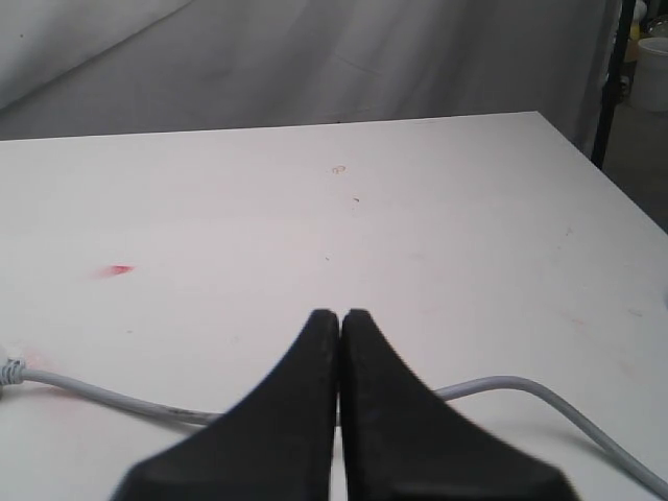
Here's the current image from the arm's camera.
What's the range from the camera to the surface at (256, 167)? I need it in mm. Spell it out.
five hundred seventy-seven millimetres
Estimate depth: the surface at (366, 31). I need it in mm. Spell it out.
eight hundred eighty-seven millimetres
The surface at (26, 272) vs the surface at (101, 464): is the first one nearer the camera? True or false?
false
So how far is the surface at (366, 31) from the surface at (26, 272)? I need it in mm. Spell it out.
six hundred sixty-seven millimetres
How far does the camera sit from the surface at (333, 280)? I need it in mm. Spell it out.
four hundred thirteen millimetres
Could you figure out which of the surface at (428, 151) and the surface at (27, 67) is farther away?
the surface at (27, 67)
Between the surface at (27, 67) and the surface at (256, 167), what's the distance? I need it in mm. Spell it out.
five hundred thirty-seven millimetres
Say how far the surface at (428, 151) is from the surface at (333, 280). I need it in mm. Spell it out.
two hundred fifty-two millimetres
